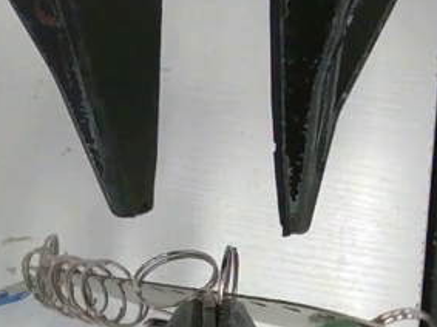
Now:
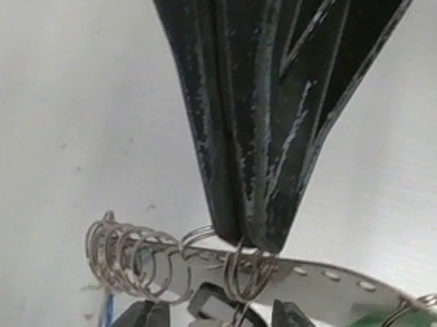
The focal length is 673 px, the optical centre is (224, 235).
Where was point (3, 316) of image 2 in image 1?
out of view
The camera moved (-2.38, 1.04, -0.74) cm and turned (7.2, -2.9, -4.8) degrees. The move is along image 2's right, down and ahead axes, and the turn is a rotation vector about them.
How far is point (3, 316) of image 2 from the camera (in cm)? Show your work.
Match in image 1: out of view, so can't triangulate
Estimated depth ≈ 36.5 cm
